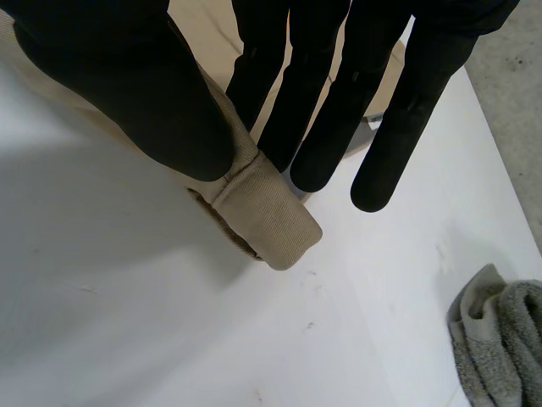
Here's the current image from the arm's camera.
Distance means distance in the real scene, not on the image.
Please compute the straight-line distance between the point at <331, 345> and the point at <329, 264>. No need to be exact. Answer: About 0.05m.
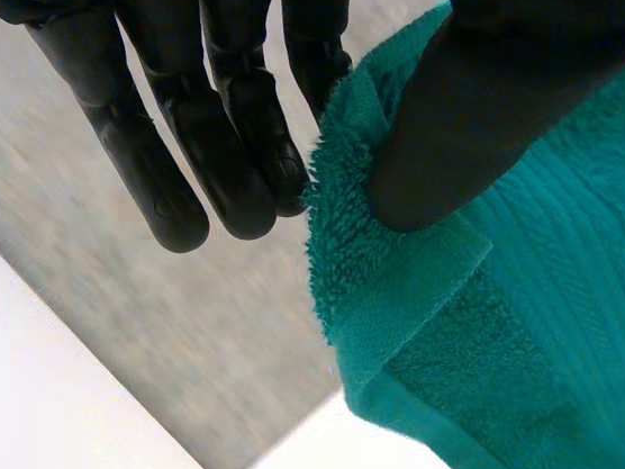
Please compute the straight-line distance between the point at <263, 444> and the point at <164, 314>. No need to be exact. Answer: About 0.26m.
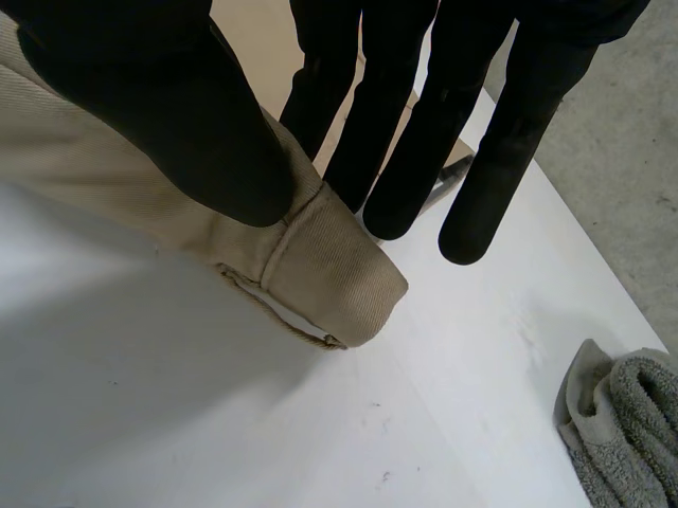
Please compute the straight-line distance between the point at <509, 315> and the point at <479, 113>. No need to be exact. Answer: About 0.35m.
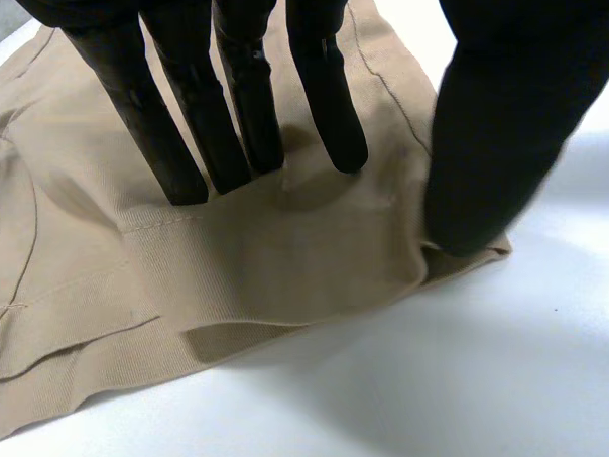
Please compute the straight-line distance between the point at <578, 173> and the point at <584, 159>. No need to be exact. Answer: About 0.01m.
